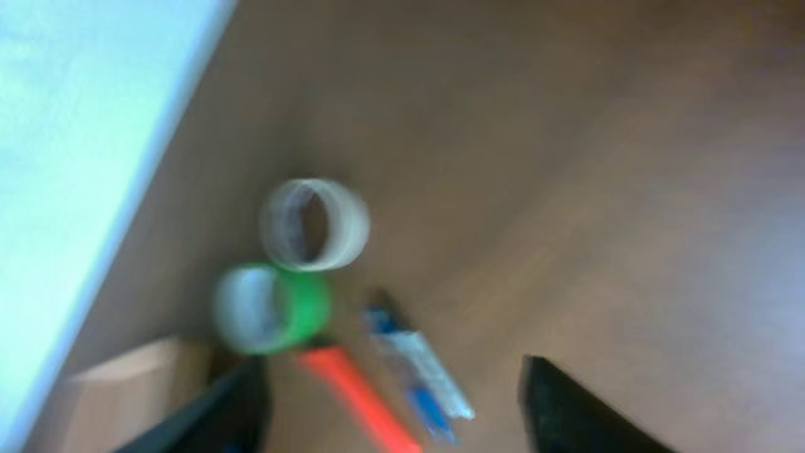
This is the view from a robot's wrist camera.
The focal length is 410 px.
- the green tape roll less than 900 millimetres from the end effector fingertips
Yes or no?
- yes
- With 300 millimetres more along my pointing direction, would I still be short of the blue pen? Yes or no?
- no
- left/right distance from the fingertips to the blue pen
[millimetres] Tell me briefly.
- Roughly 15 millimetres to the left.
